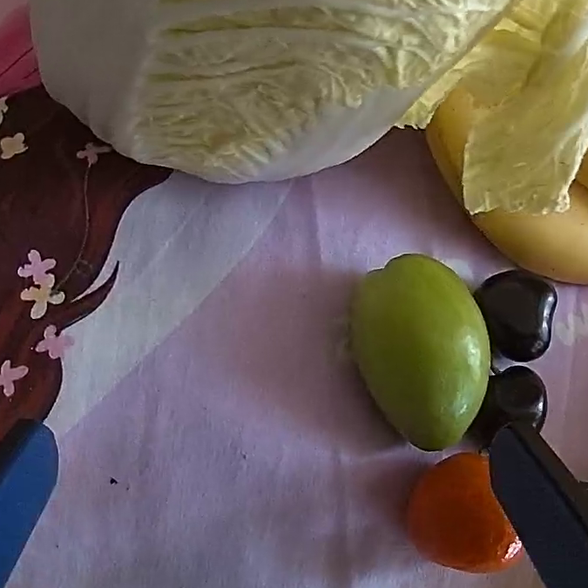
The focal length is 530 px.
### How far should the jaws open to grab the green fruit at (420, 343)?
Roughly 3.6 cm

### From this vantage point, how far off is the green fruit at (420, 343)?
Roughly 13.2 cm

